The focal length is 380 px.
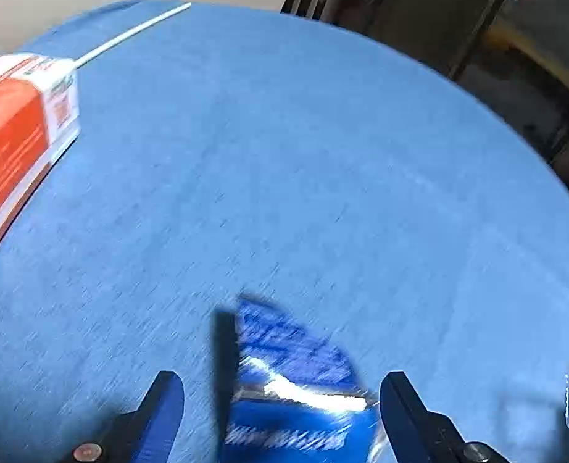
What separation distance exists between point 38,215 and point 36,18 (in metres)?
0.363

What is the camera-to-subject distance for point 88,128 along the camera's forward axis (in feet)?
0.908

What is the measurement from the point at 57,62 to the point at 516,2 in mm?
2698

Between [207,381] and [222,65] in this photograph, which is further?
[222,65]

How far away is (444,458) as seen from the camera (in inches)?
2.71

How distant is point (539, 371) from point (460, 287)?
0.334 feet

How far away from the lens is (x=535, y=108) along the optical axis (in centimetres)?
222.4

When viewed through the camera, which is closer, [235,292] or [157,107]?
[235,292]

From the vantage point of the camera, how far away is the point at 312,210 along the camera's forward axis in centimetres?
28.1

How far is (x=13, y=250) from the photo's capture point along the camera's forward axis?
0.187 meters

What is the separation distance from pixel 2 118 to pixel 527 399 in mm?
398

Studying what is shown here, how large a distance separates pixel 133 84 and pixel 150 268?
224 millimetres

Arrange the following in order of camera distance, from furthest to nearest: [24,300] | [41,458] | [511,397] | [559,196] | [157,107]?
[559,196] → [157,107] → [511,397] → [24,300] → [41,458]

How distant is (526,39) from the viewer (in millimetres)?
1913

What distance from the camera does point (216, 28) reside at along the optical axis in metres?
0.493

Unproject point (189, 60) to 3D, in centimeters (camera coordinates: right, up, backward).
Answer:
(-10.8, 20.1, -39.9)

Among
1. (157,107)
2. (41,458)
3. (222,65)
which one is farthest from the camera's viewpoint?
(222,65)

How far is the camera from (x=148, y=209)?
0.238 meters

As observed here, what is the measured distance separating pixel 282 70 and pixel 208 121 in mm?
166

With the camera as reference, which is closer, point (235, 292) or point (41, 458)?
point (41, 458)

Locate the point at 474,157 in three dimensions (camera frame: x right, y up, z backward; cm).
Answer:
(24.9, 10.5, -45.2)

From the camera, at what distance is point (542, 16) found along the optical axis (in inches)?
69.24

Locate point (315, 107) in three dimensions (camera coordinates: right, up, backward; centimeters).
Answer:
(3.4, 13.6, -39.7)
